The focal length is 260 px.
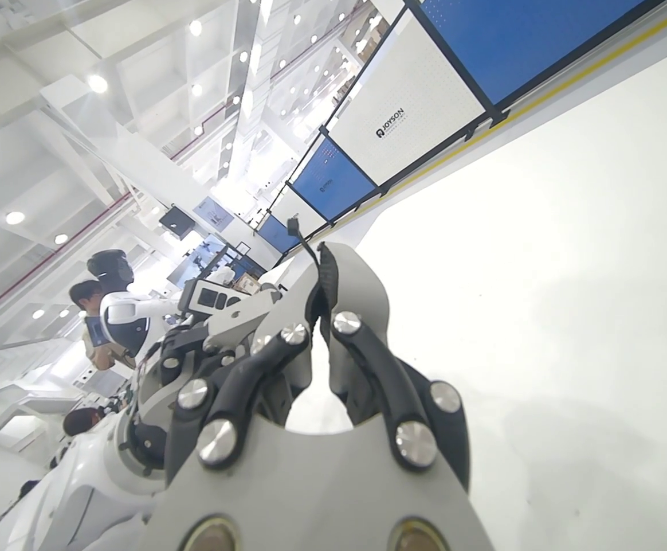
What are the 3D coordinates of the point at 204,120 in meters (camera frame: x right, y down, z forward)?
(-2.385, -2.874, 4.602)

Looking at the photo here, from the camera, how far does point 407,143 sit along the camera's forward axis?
2359mm

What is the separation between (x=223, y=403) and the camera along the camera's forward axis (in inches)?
2.67

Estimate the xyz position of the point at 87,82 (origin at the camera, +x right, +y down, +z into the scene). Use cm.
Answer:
(-272.7, -214.6, 275.8)

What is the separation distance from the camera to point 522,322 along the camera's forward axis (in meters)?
0.207

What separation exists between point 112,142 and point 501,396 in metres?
4.405

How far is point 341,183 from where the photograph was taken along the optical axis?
317.4cm

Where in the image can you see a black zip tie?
(301,239)

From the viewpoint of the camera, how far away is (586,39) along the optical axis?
1378 mm

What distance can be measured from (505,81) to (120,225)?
225.08 inches

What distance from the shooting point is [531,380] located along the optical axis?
0.582 ft

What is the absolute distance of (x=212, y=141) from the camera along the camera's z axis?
490.5 centimetres

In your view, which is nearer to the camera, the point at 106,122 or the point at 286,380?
the point at 286,380

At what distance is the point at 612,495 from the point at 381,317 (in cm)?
14.2

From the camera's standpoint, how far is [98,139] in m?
3.020

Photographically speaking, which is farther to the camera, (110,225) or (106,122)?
(110,225)

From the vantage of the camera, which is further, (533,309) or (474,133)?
(474,133)

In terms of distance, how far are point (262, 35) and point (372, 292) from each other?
566.3 cm
